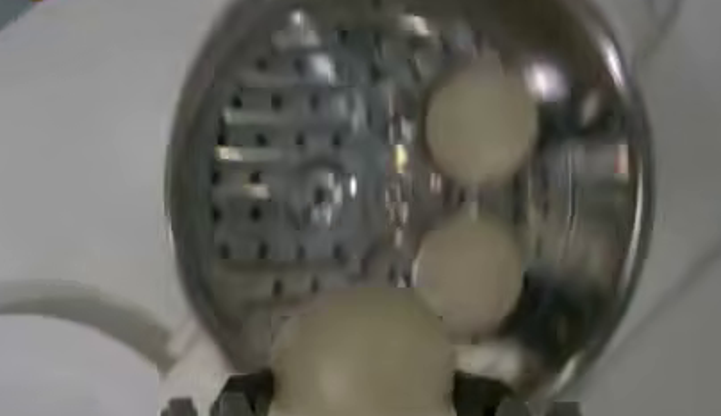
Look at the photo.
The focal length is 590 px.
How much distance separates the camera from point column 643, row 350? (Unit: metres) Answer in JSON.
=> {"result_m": 0.645}
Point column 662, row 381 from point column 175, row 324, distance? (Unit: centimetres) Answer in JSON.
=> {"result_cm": 50.2}
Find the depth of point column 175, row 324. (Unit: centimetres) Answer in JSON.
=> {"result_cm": 48.9}
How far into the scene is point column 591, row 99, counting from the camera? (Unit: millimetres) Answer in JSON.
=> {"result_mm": 380}
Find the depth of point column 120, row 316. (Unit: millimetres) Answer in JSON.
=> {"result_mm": 475}
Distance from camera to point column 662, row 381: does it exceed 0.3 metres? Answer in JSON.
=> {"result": true}
